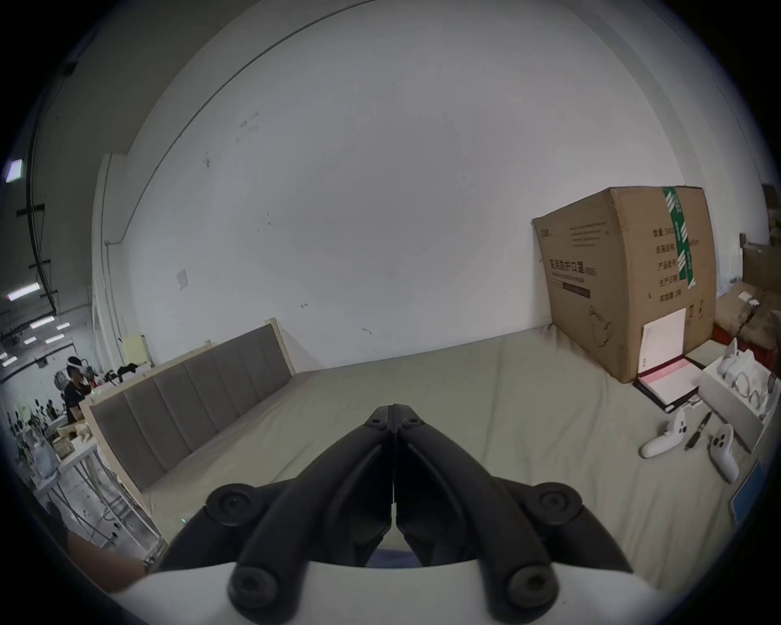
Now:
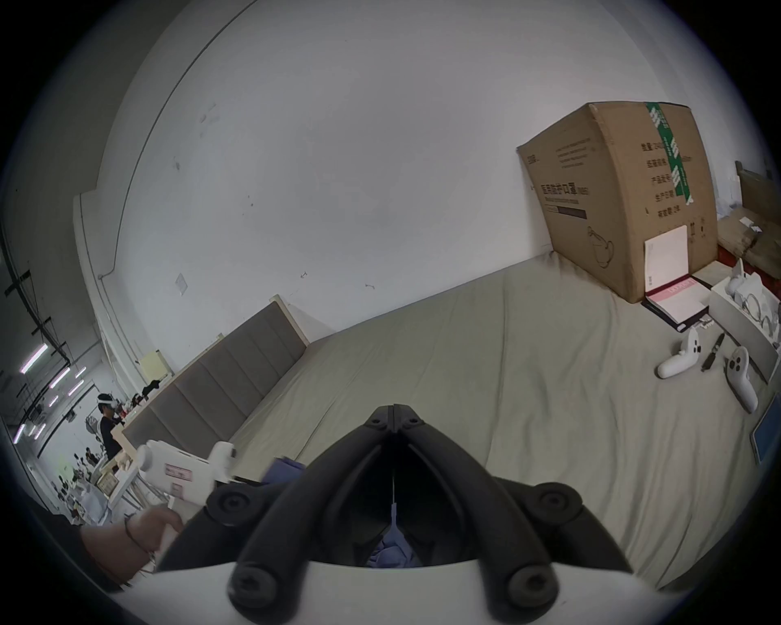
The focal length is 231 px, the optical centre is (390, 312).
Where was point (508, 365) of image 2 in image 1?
[495, 434]
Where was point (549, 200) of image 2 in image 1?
[555, 275]
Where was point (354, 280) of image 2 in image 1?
[353, 321]
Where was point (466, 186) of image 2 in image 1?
[479, 250]
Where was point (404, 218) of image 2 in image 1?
[413, 271]
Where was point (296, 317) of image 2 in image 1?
[287, 344]
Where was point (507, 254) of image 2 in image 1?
[506, 322]
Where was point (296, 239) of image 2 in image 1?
[305, 268]
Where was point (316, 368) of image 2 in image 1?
[298, 401]
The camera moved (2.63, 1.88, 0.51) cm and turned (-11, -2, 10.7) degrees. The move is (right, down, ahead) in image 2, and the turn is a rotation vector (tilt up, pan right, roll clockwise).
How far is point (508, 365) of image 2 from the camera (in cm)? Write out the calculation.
Same point in image 1: (495, 434)
Lens distortion: too large to triangulate
Depth ~ 47.5 cm
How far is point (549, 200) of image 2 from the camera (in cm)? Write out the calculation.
Same point in image 1: (555, 275)
Lens distortion: too large to triangulate
Depth ~ 70.8 cm
